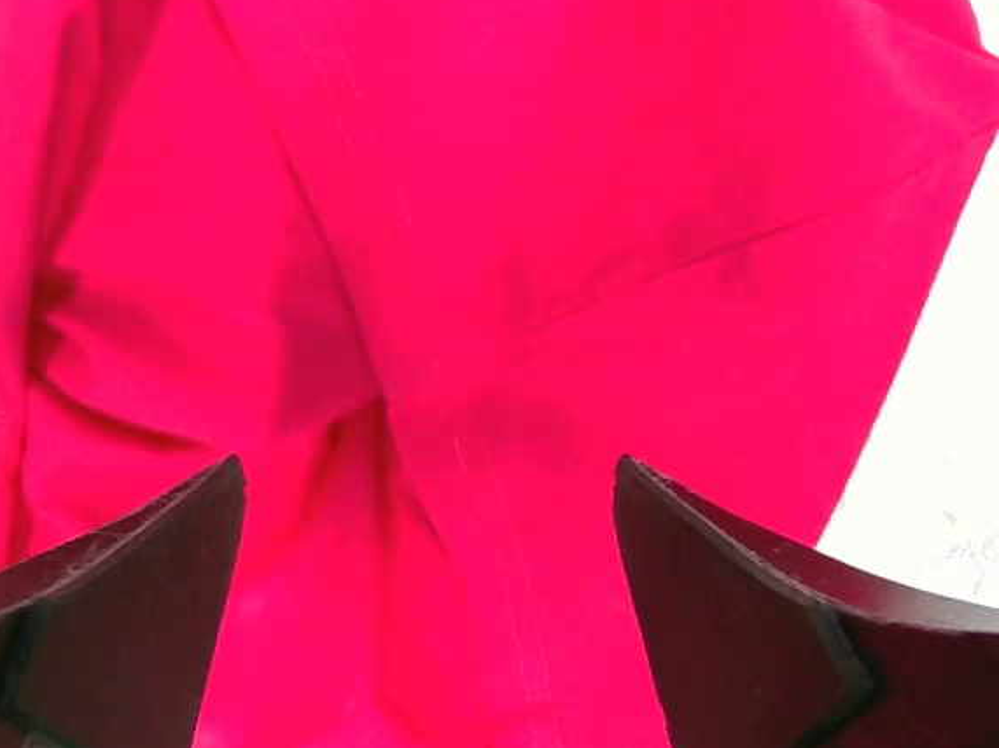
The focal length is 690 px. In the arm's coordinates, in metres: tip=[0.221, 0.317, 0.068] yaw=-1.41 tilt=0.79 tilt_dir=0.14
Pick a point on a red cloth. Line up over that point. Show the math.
Red cloth: at (433, 240)
Spot straight below the gripper: (425, 454)
Error right in the image ≈ 0.002 m
Error up in the image ≈ 0.053 m
Image right, in the arm's axes = (cos(yaw), sin(yaw)) = (cos(-1.41), sin(-1.41)) = (0.160, -0.987)
Image up, in the arm's axes = (-sin(yaw), cos(yaw)) = (0.987, 0.160)
Move = error right × image right + error up × image up = 0.002 × (0.160, -0.987) + 0.053 × (0.987, 0.160) = (0.053, 0.007) m
Goal = tip + move = (0.221, 0.317) + (0.053, 0.007) = (0.274, 0.324) m
Distance to move = √(0.053² + 0.007²) = 0.053 m
Already lined up (within 0.02 m)? 0.053 ≥ 0.02, so no
